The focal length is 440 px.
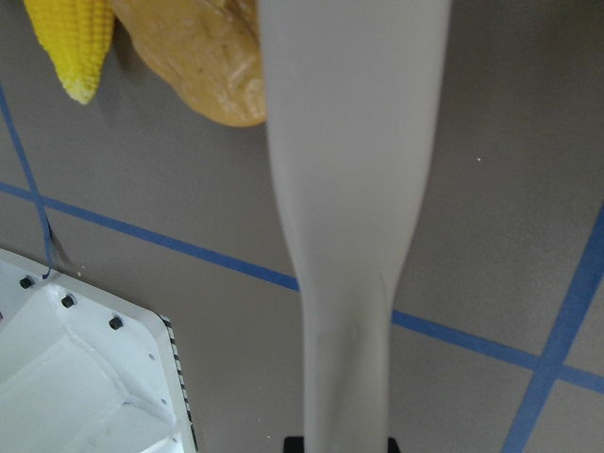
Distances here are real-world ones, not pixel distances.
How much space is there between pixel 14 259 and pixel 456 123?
43.8 centimetres

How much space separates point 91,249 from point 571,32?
0.358 m

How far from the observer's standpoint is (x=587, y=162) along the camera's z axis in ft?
0.542

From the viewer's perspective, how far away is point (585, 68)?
0.498 feet

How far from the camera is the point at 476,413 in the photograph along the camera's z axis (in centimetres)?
25.1

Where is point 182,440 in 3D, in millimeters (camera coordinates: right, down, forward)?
(-119, 213, 432)

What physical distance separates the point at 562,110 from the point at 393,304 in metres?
0.127

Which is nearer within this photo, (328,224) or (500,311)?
(328,224)

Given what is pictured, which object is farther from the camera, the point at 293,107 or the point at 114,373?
the point at 114,373

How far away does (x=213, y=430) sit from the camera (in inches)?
16.47

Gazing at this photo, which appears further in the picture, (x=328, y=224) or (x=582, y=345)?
(x=582, y=345)

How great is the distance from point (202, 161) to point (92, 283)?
8.17 inches

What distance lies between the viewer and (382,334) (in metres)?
0.141

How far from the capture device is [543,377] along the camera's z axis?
0.219 metres

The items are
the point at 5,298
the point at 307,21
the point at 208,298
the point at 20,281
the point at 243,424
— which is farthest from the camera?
the point at 5,298

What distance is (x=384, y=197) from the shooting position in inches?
5.34

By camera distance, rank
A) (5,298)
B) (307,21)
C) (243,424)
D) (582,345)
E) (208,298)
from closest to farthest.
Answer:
1. (307,21)
2. (582,345)
3. (208,298)
4. (243,424)
5. (5,298)

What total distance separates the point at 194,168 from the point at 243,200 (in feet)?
0.119

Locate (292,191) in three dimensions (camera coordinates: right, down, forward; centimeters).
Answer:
(-0.3, -1.1, 13.7)

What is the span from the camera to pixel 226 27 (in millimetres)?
159

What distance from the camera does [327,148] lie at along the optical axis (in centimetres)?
12.9

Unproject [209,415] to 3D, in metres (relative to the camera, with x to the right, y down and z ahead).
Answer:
(-0.087, 0.178, 0.407)

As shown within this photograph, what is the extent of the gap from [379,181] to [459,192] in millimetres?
76
